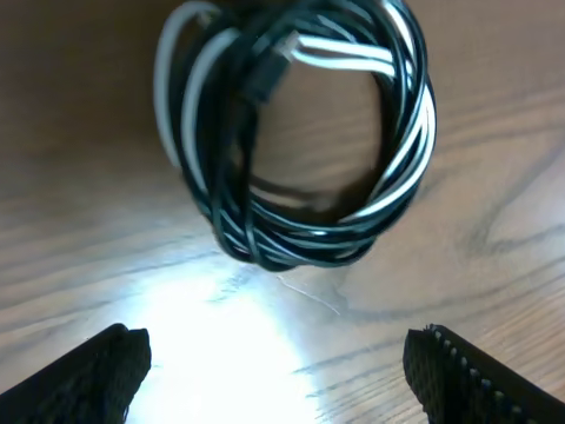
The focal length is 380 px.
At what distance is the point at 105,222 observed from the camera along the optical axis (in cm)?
16.5

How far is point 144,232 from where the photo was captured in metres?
0.17

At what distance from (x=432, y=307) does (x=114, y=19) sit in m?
0.22

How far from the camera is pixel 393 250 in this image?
0.21 metres

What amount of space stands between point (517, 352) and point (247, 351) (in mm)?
178

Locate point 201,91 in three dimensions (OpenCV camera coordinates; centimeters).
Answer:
(-3.1, -4.7, 14.8)

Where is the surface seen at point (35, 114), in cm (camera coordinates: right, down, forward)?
(-10.0, -3.9, 15.2)

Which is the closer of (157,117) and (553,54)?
(157,117)

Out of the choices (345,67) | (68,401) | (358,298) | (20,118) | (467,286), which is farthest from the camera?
(467,286)

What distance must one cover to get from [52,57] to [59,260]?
8.4 centimetres

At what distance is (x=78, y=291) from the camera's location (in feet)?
0.54

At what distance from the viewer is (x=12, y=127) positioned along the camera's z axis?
15.1 cm

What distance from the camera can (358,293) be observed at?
0.21 m

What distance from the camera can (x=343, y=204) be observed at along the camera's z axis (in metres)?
0.20

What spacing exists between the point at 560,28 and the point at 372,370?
0.23m

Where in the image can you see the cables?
(300, 245)

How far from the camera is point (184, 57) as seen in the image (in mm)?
156

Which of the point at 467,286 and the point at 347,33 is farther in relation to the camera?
the point at 467,286
